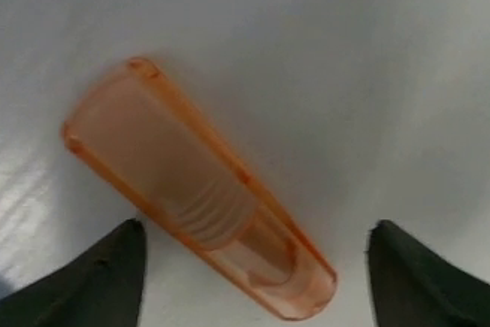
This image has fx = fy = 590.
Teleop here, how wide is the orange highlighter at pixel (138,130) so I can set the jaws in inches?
1.0

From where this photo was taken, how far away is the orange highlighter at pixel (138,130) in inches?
5.3

